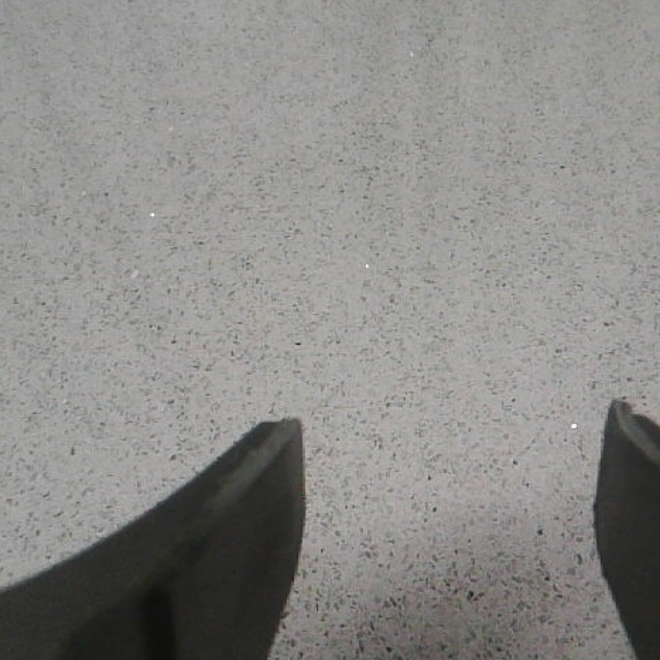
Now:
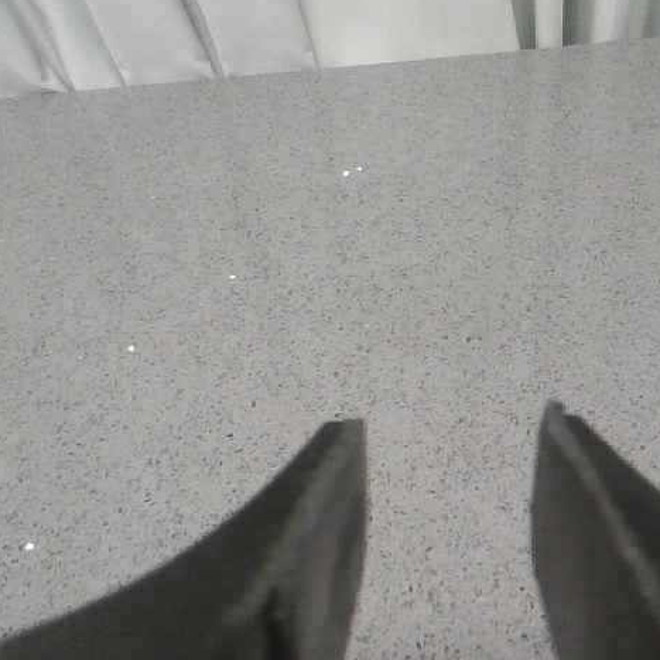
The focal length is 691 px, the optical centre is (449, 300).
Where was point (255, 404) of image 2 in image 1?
[74, 450]
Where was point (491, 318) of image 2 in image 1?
[350, 314]
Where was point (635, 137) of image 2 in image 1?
[506, 69]
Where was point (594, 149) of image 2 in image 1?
[461, 85]
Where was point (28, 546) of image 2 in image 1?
out of view
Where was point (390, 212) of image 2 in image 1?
[228, 180]
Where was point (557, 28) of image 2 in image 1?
out of view
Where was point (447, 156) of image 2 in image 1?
[293, 100]
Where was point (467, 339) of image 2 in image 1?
[323, 344]
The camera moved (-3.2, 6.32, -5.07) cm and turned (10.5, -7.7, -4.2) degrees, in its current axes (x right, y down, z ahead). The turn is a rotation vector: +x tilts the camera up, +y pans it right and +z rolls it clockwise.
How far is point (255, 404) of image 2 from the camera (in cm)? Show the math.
Match in image 1: (74, 450)
Lens distortion: small
Without the rotation = (74, 450) rotated by (-10.5, 7.7, 4.2) degrees = (156, 550)
Disparity in y = 550 - 404 = 146 px
Pixels from centre = 550 - 300 = 250 px
Depth = (focal length * move down - pixels from centre * move ahead) / disparity = (691 * 6.32 - 250 * (-5.07)) / 146 = (4367.12 - (-1267.5)) / 146 = 5634.62 / 146 = 38.6 cm
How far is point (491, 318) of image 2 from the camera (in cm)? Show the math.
Match in image 1: (350, 314)
Lens distortion: small
Without the rotation = (350, 314) rotated by (-10.5, 7.7, 4.2) degrees = (437, 438)
Disparity in y = 438 - 318 = 120 px
Pixels from centre = 438 - 300 = 138 px
Depth = (focal length * move down - pixels from centre * move ahead) / disparity = (691 * 6.32 - 138 * (-5.07)) / 120 = (4367.12 - (-699.66)) / 120 = 5066.78 / 120 = 42.2 cm
